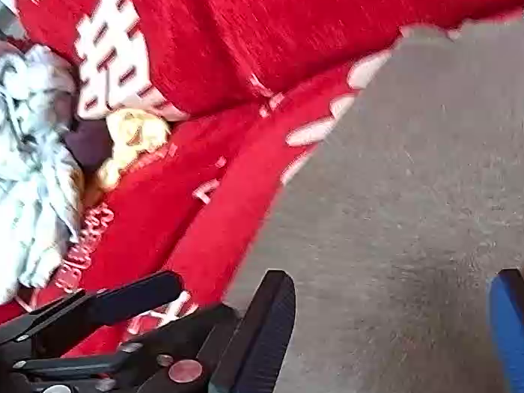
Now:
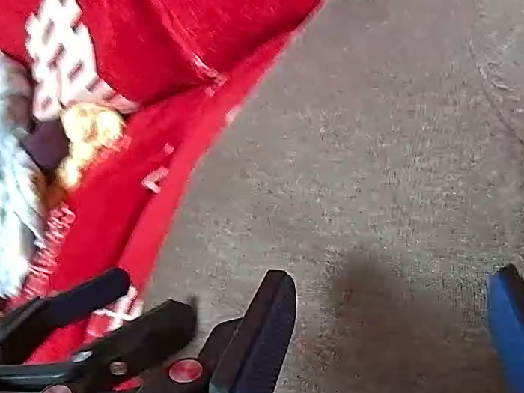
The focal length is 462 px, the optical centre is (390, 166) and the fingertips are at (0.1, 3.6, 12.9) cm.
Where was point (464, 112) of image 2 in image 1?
out of view
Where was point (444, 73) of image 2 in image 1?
[515, 130]
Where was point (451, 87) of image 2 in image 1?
[521, 143]
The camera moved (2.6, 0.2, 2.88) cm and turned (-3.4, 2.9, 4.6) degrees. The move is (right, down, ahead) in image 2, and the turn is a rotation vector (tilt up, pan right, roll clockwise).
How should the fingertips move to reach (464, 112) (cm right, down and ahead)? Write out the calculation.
Match in image 1: out of view, so can't triangulate
Depth by eye ~ 15.5 cm
Right of the camera = (x - centre x) * depth / focal length = (464 - 390) * 15.5 / 462 = 2.5 cm
Down from the camera = (y - centre y) * depth / focal length = (112 - 166) * 15.5 / 462 = -1.8 cm
Offset = (right, down, depth) - fingertips = (2.5, -1.8, 15.5) - (0.1, 3.6, 12.9) = (2.4, -5.4, 2.6) cm
Between the fingers? no
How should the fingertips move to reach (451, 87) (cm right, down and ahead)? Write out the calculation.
Match in image 1: (521, 143)
Lens distortion: too large to triangulate
Depth by eye ~ 16.5 cm
Right of the camera = (x - centre x) * depth / focal length = (451 - 390) * 16.5 / 462 = 2.2 cm
Down from the camera = (y - centre y) * depth / focal length = (87 - 166) * 16.5 / 462 = -2.8 cm
Offset = (right, down, depth) - fingertips = (2.2, -2.8, 16.5) - (0.1, 3.6, 12.9) = (2.1, -6.4, 3.6) cm
Between the fingers? no
